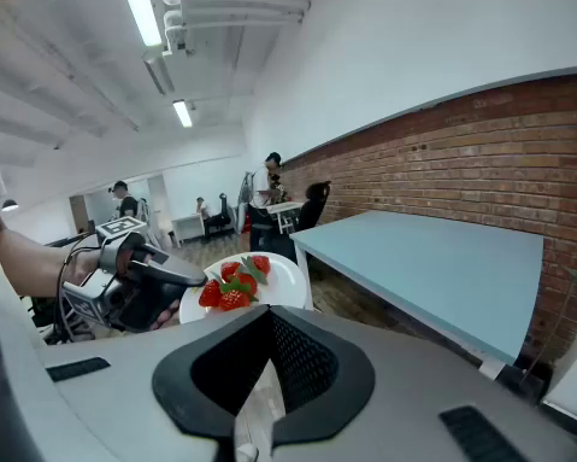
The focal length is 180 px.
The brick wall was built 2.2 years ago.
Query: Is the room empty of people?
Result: No, it isn't.
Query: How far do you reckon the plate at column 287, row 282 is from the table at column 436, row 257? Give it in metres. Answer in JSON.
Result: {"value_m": 0.67}
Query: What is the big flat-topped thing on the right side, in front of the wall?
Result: It is a table with a pale blue top.
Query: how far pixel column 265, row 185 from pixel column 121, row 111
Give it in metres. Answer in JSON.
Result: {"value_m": 3.59}
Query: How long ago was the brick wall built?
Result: The brick wall was built 2.2 years ago.
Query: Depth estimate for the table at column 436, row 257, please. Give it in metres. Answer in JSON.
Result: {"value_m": 0.59}
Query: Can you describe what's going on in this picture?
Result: A gripper camera looks out over a plate of strawberries held near a pale blue table, with another hand-held device on the left and people working in a white room with a brick wall.
